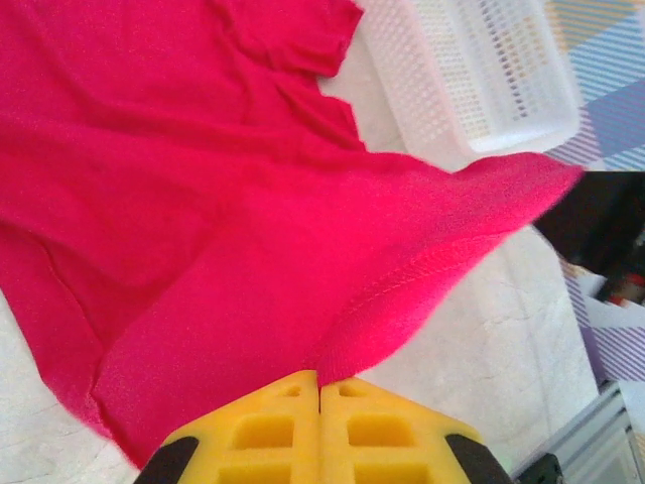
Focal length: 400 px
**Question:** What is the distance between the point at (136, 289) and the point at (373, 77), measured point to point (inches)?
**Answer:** 14.7

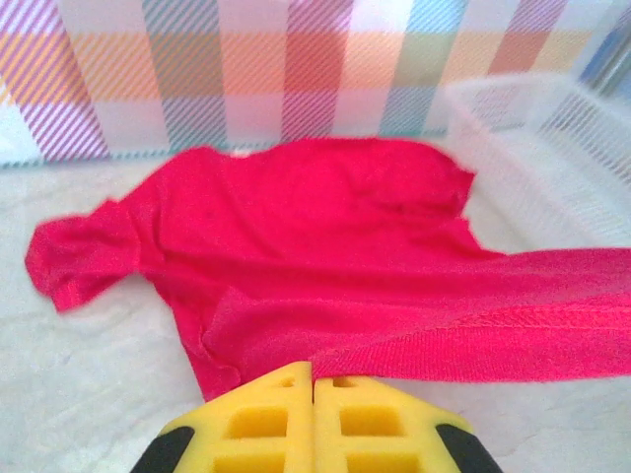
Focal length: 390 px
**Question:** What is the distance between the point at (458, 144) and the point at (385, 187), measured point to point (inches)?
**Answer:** 5.7

